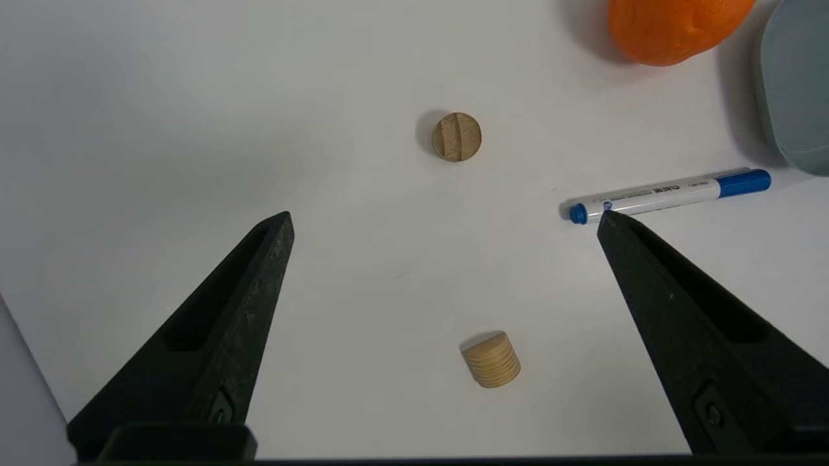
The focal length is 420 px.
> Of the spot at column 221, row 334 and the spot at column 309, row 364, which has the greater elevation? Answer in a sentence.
The spot at column 221, row 334 is higher.
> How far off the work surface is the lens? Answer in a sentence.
It's 30.7 centimeters up.
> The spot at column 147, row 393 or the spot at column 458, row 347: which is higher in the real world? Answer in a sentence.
The spot at column 147, row 393 is higher.
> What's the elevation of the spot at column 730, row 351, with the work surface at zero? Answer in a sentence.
Its height is 24.0 centimeters.
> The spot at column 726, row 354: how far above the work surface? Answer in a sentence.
Its height is 23.9 centimeters.
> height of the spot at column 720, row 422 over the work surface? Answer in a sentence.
Its height is 23.9 centimeters.
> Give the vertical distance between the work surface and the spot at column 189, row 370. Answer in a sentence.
Its height is 24.0 centimeters.
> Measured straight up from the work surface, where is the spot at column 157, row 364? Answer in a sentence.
Its height is 23.9 centimeters.
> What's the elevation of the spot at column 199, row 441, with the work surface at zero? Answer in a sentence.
It's 25.4 centimeters up.
